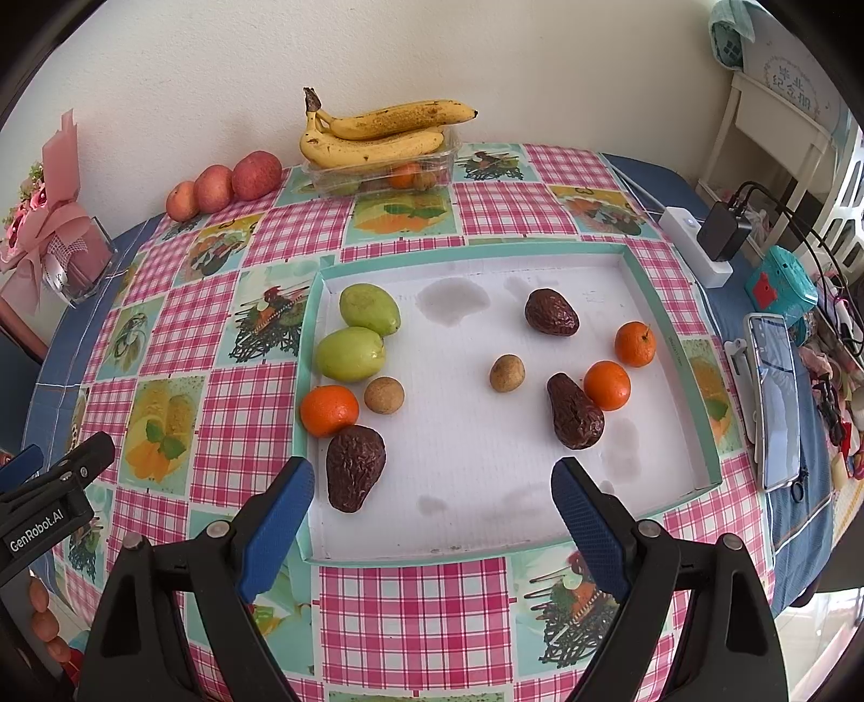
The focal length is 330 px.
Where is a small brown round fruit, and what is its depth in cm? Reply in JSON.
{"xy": [385, 393], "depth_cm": 22.0}
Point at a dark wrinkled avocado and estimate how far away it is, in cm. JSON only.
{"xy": [580, 423], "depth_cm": 19.2}
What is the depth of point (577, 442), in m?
0.196
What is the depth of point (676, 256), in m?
0.290
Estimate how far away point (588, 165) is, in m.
0.393
